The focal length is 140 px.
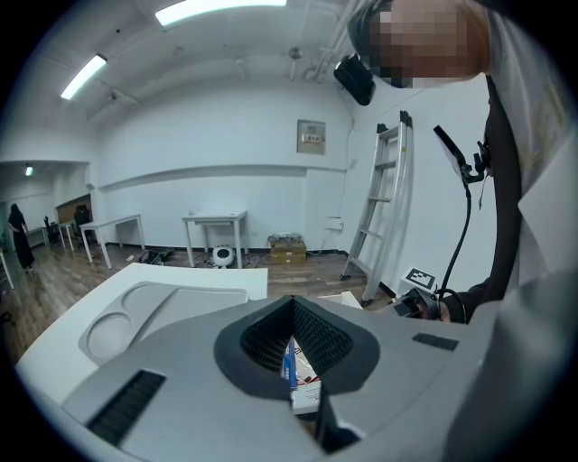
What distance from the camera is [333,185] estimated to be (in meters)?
2.131

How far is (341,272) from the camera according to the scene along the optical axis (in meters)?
1.795

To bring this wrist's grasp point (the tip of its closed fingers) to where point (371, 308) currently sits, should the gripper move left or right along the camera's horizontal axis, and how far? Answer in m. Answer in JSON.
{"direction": "right", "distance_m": 0.813}

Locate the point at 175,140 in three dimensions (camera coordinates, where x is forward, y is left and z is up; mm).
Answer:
(1573, 1832, 1414)

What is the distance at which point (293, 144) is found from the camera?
1883mm

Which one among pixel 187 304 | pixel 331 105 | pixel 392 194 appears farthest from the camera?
pixel 331 105

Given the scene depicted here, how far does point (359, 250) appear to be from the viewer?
1.520 metres

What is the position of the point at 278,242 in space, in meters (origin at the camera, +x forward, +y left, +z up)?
(2.036, 0.177, -0.206)

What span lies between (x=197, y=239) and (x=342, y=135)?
3000 millimetres

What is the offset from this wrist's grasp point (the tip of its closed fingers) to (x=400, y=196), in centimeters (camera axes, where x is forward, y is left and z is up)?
(89.4, -96.3, 34.0)

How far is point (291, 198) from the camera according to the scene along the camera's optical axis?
2170 millimetres

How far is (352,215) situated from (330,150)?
3.586ft

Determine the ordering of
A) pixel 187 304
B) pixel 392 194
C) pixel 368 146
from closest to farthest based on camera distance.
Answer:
pixel 187 304
pixel 392 194
pixel 368 146

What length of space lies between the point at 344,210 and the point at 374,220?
2.400 feet

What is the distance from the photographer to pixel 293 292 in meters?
1.411

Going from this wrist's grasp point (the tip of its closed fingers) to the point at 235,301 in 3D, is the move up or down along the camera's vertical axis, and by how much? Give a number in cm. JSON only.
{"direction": "down", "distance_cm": 6.5}

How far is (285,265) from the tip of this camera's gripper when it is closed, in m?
1.905

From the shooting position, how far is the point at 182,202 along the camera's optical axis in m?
1.922

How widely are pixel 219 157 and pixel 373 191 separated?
212.3cm

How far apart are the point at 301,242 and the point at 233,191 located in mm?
1336

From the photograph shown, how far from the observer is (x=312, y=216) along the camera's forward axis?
2.233m

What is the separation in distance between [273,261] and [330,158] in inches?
72.63

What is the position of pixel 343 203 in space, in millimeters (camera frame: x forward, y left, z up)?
(2190, -890, 422)

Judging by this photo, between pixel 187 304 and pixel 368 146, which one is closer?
pixel 187 304

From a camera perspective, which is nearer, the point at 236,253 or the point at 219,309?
the point at 219,309

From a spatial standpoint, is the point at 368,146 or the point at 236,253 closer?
the point at 368,146

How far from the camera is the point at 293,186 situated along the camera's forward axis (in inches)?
83.79
